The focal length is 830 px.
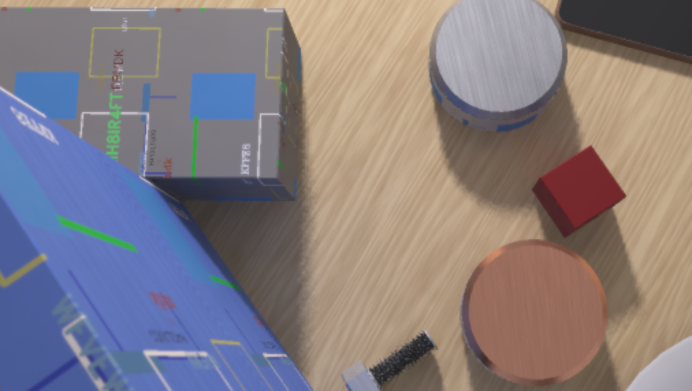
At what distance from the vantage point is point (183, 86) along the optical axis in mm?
480

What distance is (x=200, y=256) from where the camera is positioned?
0.459 metres

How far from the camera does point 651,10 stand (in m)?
0.524

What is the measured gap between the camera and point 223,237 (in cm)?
53.0

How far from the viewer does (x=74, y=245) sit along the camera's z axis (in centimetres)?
26.0

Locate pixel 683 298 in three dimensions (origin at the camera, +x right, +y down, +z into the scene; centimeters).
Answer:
(20.8, 6.4, 49.6)

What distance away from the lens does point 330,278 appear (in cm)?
51.9

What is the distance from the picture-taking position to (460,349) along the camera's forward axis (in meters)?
0.503

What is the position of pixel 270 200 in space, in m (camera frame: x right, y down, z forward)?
(-0.047, 0.003, 0.529)

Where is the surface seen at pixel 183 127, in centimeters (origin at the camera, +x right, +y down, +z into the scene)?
(-9.0, -3.8, 47.6)

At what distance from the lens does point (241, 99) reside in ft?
1.561

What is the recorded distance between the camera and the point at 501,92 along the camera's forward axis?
0.495m
